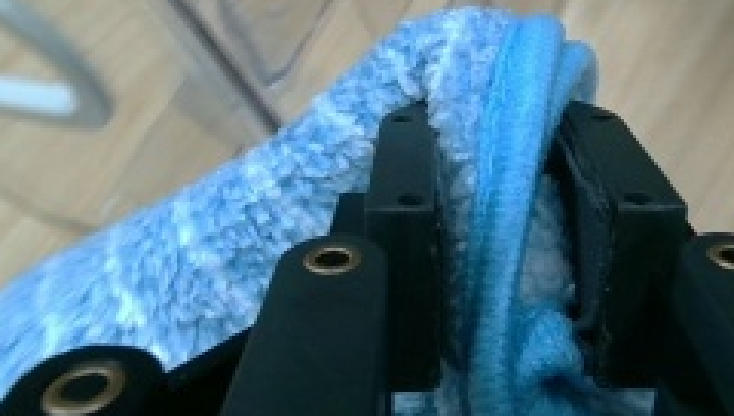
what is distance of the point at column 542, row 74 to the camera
Approximately 10.1 cm.

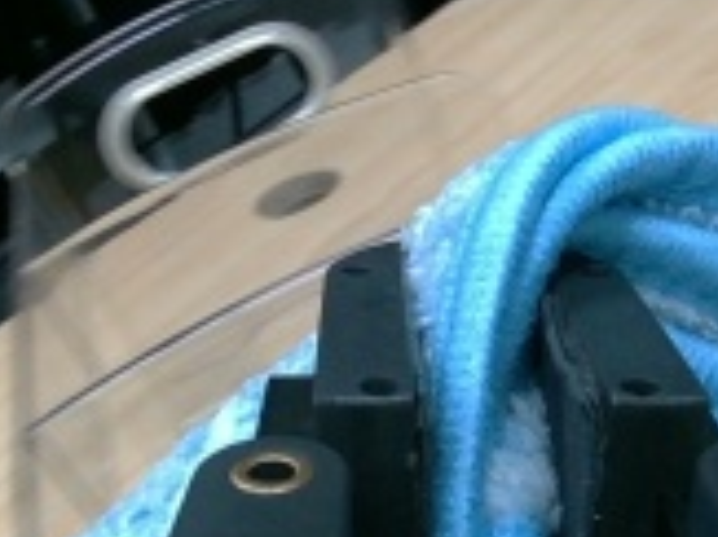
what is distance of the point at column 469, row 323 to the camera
Approximately 9.0 cm.

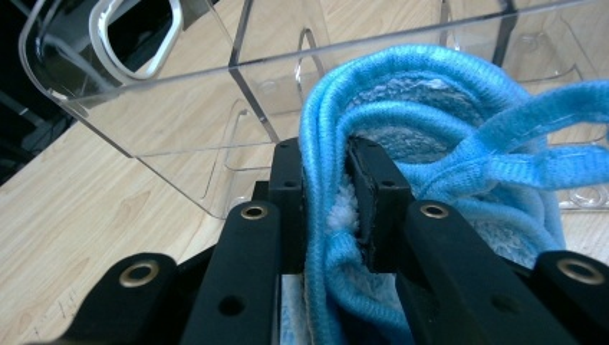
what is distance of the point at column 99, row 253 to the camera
Approximately 24.0 cm.

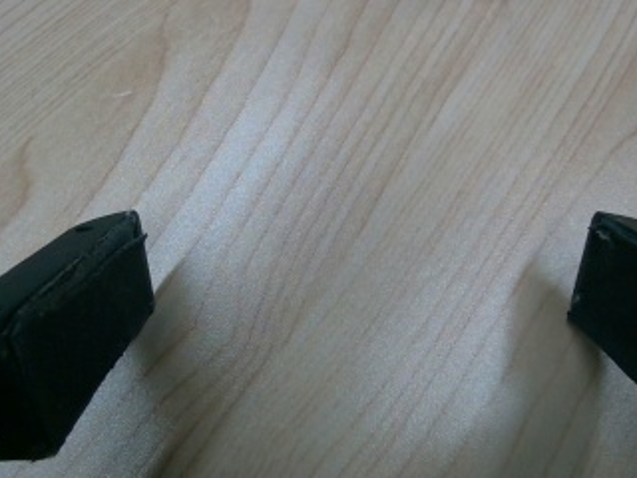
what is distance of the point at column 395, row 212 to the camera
Approximately 10.2 cm.

